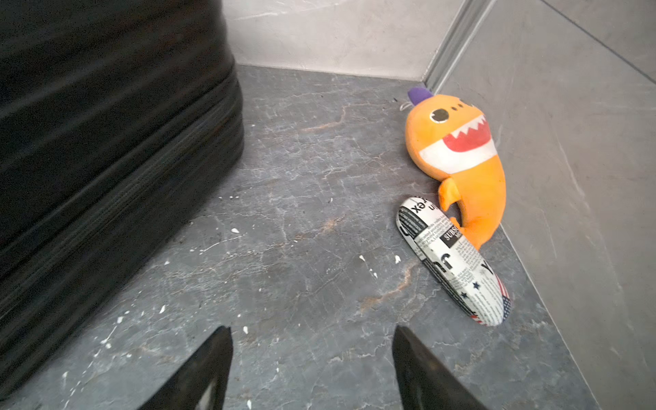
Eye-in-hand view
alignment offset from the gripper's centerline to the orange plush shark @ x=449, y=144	Right: 6.9 in / up: 0.7 in.
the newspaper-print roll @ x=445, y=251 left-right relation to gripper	Right.
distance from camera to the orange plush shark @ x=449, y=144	12.3 in.
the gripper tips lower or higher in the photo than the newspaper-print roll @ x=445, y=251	Lower.
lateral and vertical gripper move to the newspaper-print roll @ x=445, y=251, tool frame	Right: 5.8 in / down: 3.0 in.
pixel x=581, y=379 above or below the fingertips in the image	Below.
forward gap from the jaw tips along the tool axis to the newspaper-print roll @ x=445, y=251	6.2 in.
